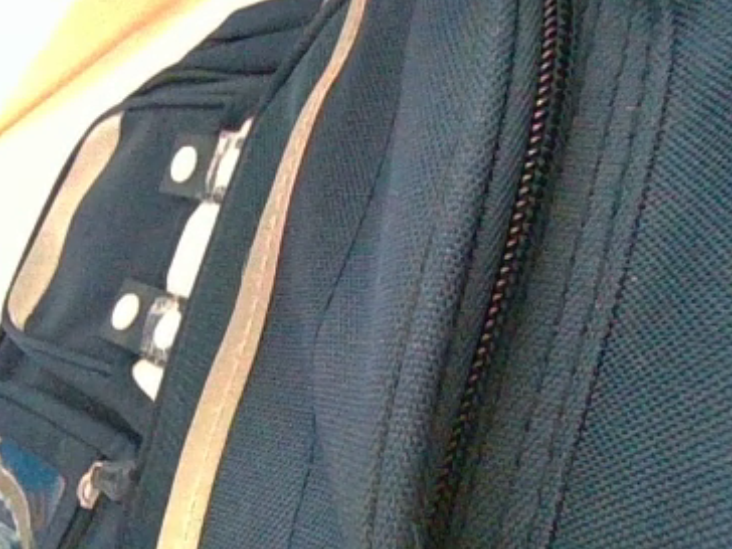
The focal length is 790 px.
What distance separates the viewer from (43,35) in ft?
1.62

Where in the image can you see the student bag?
[636, 260]

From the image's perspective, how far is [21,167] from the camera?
492 mm

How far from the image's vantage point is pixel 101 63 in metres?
0.50

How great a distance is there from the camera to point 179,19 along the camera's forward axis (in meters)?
0.49

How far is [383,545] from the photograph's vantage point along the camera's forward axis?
82 mm

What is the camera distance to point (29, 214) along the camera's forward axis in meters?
0.47

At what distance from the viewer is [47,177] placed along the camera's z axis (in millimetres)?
478

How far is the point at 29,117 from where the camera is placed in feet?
1.67
